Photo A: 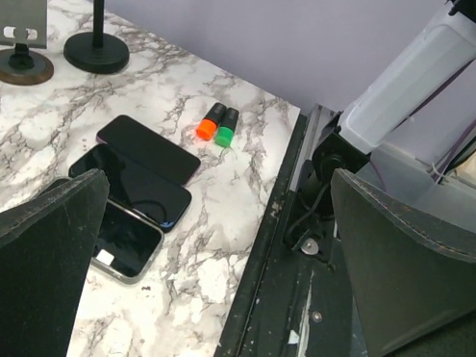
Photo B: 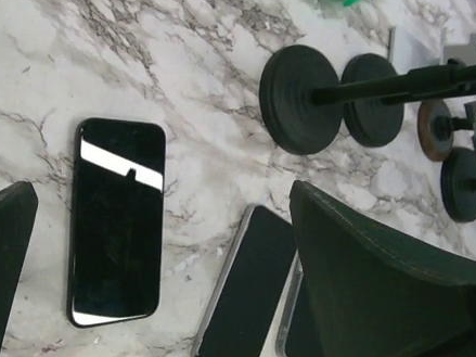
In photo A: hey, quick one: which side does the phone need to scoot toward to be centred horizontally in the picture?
right
